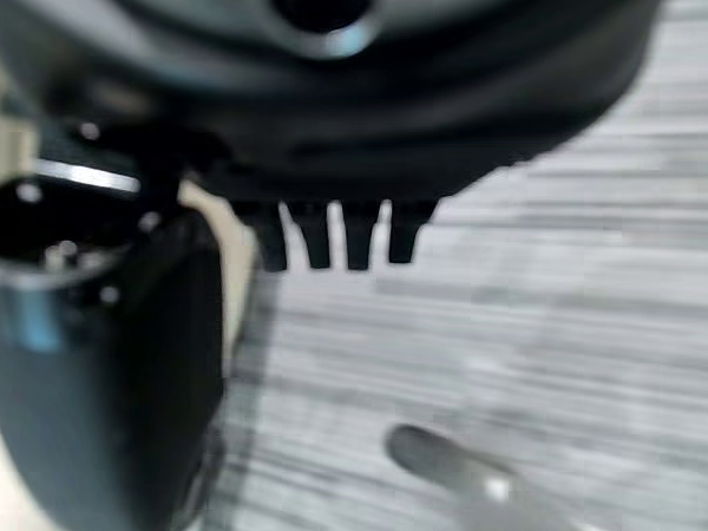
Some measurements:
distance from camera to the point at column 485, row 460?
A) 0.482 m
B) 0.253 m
A
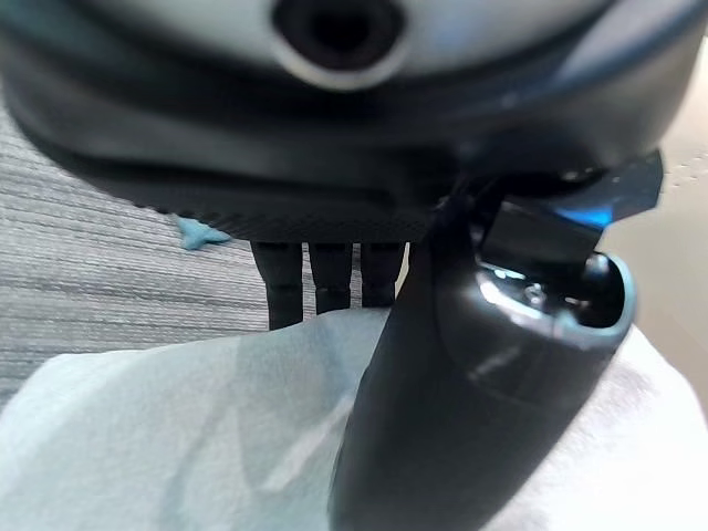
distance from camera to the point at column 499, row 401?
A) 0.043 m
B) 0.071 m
B
